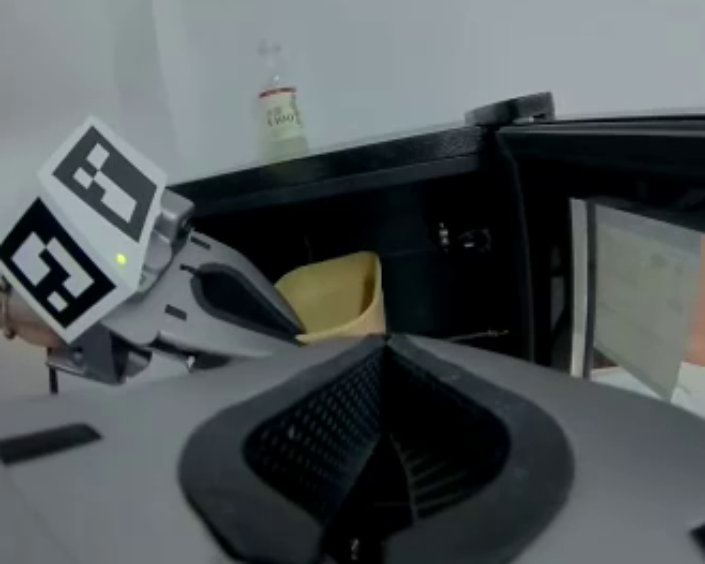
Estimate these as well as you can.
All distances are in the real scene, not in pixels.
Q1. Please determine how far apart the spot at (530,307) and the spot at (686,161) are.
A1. 15.0 cm

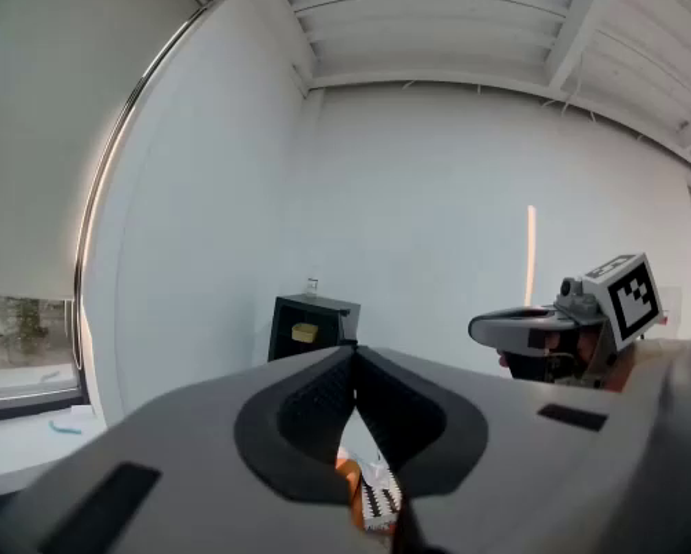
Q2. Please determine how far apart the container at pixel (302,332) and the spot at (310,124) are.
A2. 154.1 cm

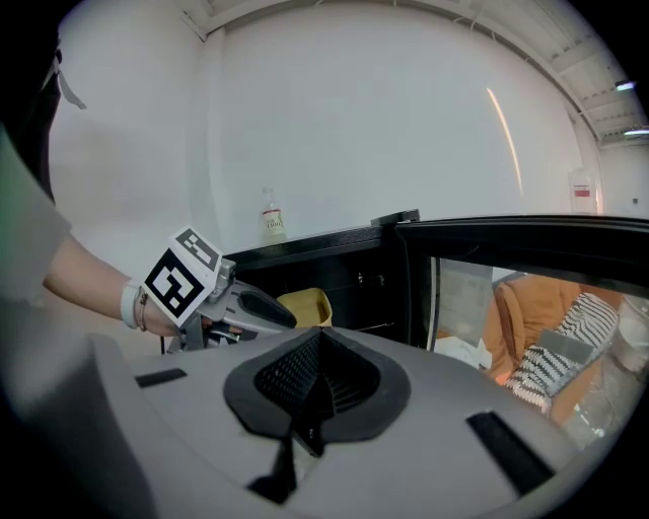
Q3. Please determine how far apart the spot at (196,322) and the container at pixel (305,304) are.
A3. 26.9 cm

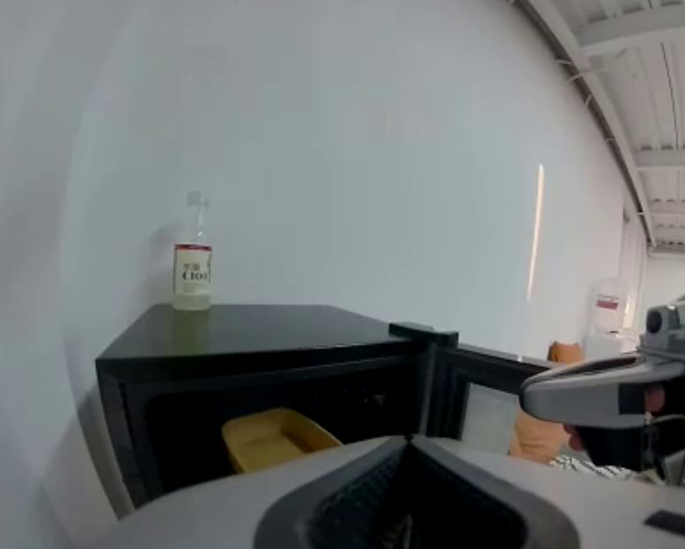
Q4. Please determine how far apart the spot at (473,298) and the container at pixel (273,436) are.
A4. 82.3 cm

